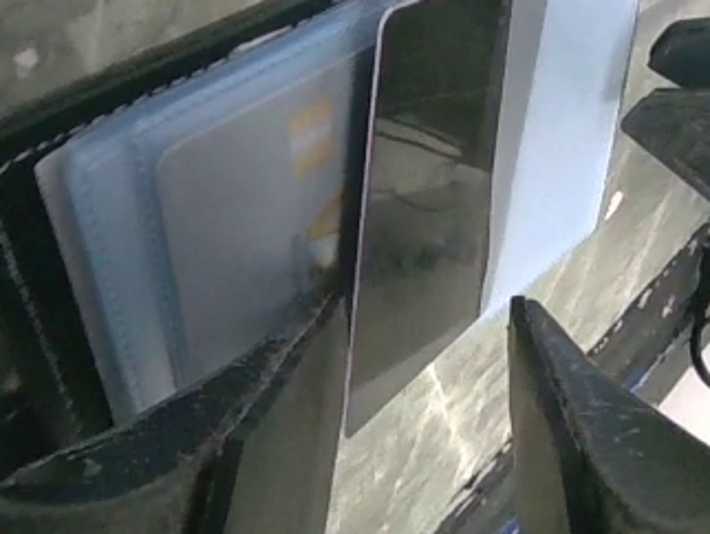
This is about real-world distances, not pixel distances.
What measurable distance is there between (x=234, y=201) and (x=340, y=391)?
1.48 inches

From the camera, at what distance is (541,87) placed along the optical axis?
17.4 centimetres

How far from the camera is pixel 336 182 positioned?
140mm

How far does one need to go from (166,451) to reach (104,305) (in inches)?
1.49

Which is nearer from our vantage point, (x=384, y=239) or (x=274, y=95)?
(x=274, y=95)

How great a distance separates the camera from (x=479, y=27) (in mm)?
147

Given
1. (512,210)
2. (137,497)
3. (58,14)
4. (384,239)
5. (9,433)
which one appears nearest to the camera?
(137,497)

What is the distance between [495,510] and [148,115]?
0.811 ft

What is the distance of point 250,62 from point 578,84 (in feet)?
0.305

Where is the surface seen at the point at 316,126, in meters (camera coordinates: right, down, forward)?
(-0.006, -0.021, 0.130)

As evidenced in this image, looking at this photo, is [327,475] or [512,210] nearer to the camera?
[327,475]

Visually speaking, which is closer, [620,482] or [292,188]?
[620,482]

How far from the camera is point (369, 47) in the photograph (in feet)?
0.428

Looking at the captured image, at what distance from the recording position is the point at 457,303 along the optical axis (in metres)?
0.193

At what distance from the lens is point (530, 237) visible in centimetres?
20.5

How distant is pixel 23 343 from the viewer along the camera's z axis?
0.116 meters

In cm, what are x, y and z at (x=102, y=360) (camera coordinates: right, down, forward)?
(-3.4, 1.2, 12.3)

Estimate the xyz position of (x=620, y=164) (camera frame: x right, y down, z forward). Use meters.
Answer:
(0.081, -0.031, 0.255)

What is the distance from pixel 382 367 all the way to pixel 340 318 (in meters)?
0.040

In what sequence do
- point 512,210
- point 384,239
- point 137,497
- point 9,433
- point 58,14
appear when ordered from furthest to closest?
point 512,210, point 384,239, point 9,433, point 58,14, point 137,497

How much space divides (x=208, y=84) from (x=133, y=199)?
0.058 feet

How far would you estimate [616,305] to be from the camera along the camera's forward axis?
1.043 ft

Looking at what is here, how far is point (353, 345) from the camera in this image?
6.62 inches
